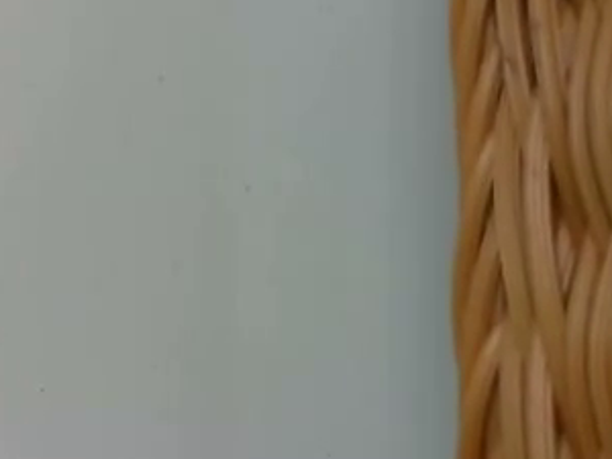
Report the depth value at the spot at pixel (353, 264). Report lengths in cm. 28.5 cm
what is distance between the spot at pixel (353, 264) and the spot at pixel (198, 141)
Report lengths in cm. 4.7 cm
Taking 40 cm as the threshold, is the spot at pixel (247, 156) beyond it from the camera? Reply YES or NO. NO
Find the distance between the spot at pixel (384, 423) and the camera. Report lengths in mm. 285 mm
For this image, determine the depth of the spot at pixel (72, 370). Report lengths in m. 0.244 m
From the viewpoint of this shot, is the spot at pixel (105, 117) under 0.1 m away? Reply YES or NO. NO
